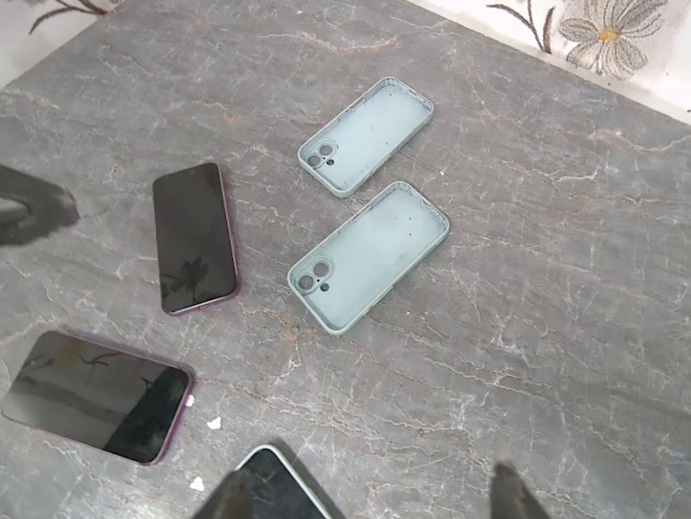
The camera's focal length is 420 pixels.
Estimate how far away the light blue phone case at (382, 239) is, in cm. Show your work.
Actual size ≈ 15.2 cm
Opposite edges: (308, 309), (426, 199)
Size in the image = sqrt((426 - 308)^2 + (309 - 199)^2) = 161 px
Distance = focal length * actual size / size in the image = 420 * 15.2 / 161 = 39.7 cm
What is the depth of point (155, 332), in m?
0.379
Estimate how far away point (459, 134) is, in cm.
45.6
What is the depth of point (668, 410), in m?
0.326
